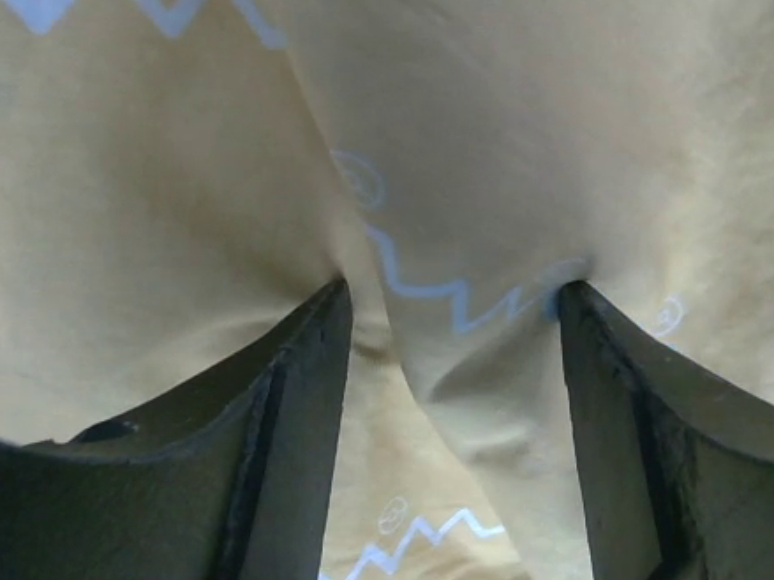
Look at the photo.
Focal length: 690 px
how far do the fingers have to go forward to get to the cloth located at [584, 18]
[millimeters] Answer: Roughly 22 mm.
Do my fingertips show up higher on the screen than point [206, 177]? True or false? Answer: False.
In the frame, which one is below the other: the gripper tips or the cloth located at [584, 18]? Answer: The gripper tips.
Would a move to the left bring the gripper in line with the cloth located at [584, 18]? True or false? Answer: False.
